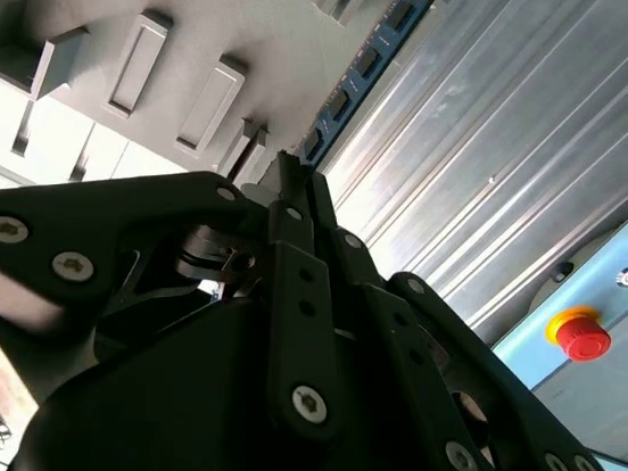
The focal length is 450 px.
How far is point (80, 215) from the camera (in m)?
0.08
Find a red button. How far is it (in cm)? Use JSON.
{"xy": [584, 339], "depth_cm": 29.1}
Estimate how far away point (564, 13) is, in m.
0.24
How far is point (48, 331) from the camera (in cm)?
7.0
